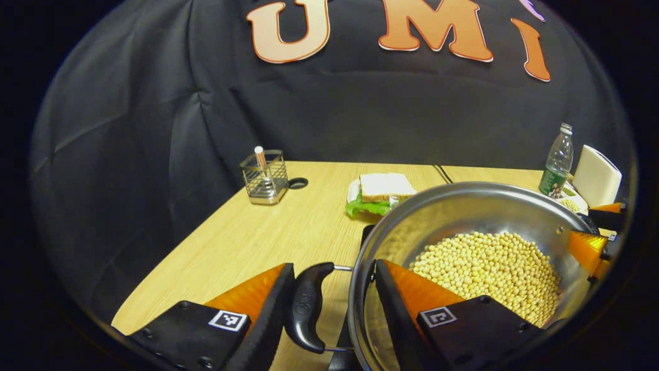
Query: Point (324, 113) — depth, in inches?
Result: Its depth is about 23.2 in.
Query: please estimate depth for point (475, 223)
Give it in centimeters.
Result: About 19.6 cm from the camera.
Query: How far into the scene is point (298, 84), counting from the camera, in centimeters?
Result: It's 54.3 cm away.
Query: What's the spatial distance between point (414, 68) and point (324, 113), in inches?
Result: My estimate is 12.7 in.
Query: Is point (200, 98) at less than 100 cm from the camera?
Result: yep
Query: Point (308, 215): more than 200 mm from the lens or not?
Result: yep
